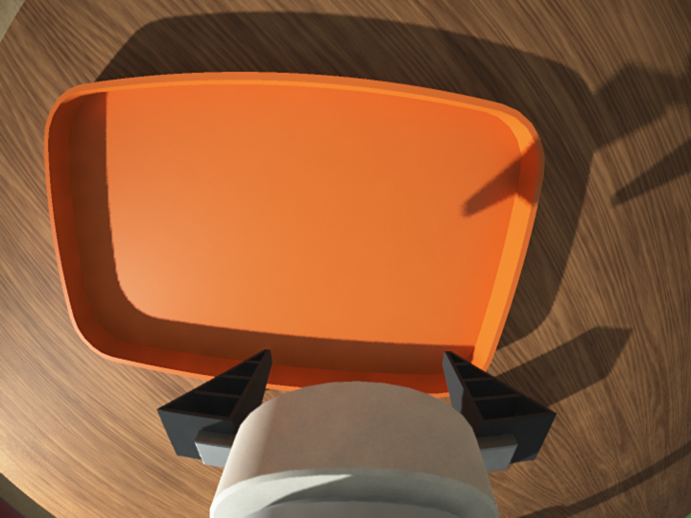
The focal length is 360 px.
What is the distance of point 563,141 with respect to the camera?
15.9 cm

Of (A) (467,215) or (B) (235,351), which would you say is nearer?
(A) (467,215)

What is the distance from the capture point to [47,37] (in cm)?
12.8

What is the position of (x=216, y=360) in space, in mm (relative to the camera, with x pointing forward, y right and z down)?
(199, -78, 61)

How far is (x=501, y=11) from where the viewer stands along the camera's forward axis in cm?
13.5

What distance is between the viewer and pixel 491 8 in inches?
5.31

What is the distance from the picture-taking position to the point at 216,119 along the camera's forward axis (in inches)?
6.00

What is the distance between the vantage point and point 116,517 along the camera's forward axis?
0.31 m

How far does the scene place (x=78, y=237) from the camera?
0.564 feet

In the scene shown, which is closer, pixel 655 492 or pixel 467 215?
pixel 467 215

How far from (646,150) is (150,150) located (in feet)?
0.94

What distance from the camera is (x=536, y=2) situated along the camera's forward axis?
0.432 feet

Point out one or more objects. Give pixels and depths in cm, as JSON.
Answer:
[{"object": "tray", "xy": [290, 223], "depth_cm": 17.2}]

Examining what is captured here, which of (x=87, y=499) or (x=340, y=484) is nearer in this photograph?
(x=340, y=484)

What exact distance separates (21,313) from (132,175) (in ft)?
0.56

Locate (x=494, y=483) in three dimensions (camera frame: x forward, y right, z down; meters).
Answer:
(0.268, 0.140, 0.212)

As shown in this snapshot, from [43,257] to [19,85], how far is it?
11.6 centimetres

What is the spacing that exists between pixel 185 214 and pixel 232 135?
48 mm
